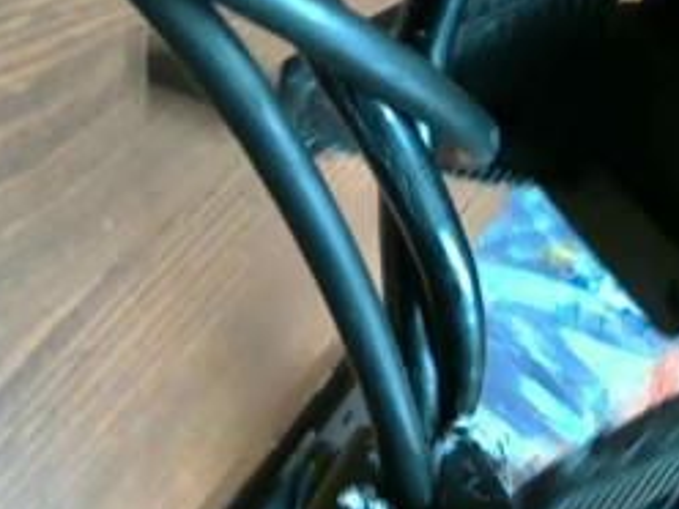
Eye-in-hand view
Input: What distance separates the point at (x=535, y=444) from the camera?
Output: 53.2 in
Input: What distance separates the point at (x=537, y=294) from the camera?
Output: 47.4 in
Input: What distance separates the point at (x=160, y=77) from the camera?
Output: 19.4 in
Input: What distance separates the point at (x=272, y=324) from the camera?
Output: 24.6 in
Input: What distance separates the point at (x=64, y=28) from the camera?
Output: 17.1 in
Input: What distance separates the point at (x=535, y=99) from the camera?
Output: 7.0 in
